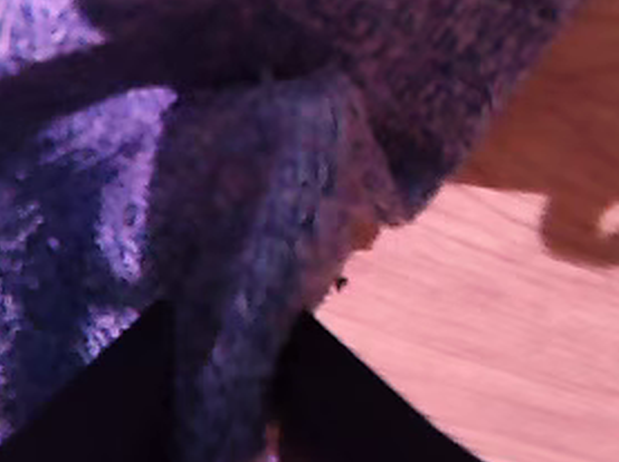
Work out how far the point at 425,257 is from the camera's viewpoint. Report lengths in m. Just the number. 0.181
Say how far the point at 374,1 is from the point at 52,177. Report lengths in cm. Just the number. 5.0
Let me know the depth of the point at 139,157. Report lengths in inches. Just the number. 5.6
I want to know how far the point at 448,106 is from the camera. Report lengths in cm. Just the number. 14.6
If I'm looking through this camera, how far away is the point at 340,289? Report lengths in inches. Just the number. 7.2
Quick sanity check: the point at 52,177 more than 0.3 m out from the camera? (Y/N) N
